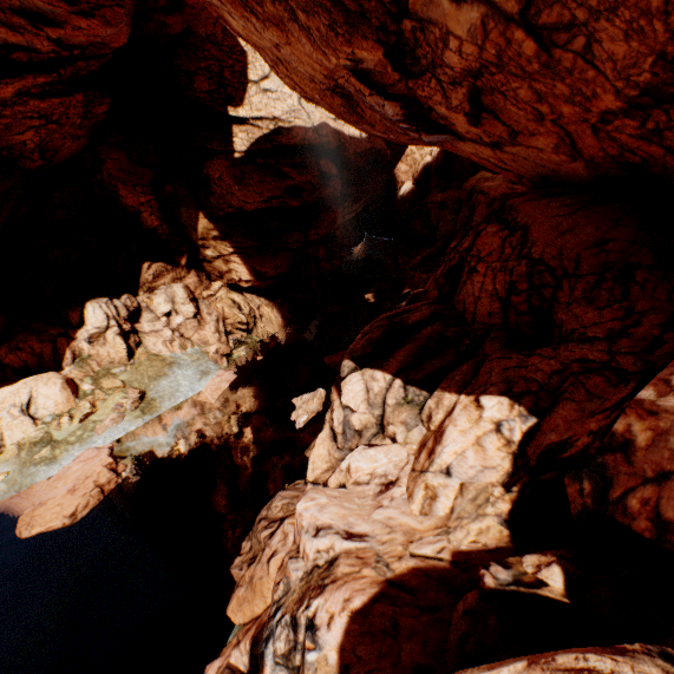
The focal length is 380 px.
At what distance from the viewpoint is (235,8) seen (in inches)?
455

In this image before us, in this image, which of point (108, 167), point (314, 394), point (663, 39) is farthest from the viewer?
point (108, 167)

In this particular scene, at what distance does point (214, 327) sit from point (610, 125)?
2519cm

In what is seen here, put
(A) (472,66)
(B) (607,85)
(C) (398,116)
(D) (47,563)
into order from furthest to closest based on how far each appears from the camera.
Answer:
(D) (47,563)
(C) (398,116)
(A) (472,66)
(B) (607,85)

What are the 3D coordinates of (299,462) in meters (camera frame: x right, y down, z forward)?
(-1.71, 5.57, 16.46)

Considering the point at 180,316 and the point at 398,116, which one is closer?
the point at 398,116

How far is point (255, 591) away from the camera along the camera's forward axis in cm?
1038

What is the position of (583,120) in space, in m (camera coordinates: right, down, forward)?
(4.89, -4.28, 7.88)

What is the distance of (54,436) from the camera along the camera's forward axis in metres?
20.5

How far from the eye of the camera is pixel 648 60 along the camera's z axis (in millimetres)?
5679

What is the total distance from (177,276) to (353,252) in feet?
108

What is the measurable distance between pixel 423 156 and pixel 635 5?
55902mm

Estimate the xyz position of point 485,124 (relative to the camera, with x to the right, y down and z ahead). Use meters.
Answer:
(3.93, -5.64, 10.44)

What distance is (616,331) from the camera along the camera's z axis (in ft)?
24.2

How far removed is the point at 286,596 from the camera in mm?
6689

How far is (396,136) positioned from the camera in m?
15.9

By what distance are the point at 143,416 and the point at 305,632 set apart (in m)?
20.1

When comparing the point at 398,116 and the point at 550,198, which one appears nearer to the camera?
the point at 550,198

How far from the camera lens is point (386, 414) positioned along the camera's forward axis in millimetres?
10591

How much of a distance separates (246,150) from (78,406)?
2012 cm

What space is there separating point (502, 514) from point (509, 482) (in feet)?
2.09

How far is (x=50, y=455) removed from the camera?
1962cm
